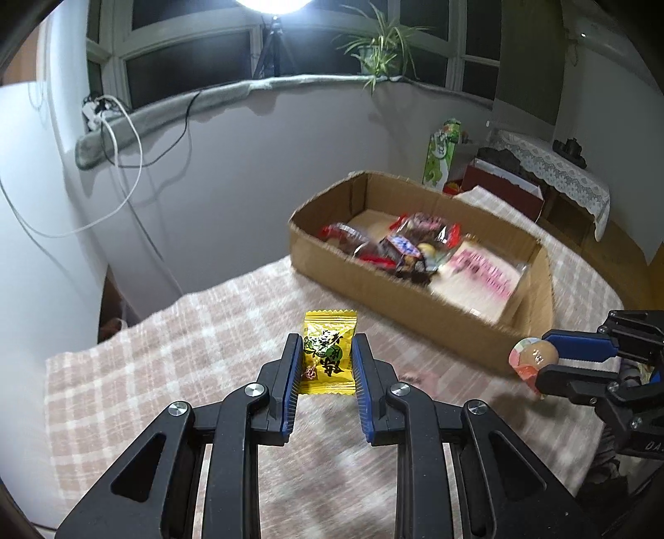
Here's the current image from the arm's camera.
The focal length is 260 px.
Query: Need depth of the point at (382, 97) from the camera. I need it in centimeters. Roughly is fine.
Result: 61 cm from the camera.
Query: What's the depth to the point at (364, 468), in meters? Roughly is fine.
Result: Somewhere near 0.14 m.
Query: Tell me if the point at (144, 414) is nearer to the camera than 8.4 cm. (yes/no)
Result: No
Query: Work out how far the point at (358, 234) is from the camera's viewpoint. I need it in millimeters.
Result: The depth is 244 mm.
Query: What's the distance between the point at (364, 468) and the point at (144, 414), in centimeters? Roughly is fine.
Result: 18 cm
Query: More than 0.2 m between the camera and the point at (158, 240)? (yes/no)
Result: Yes
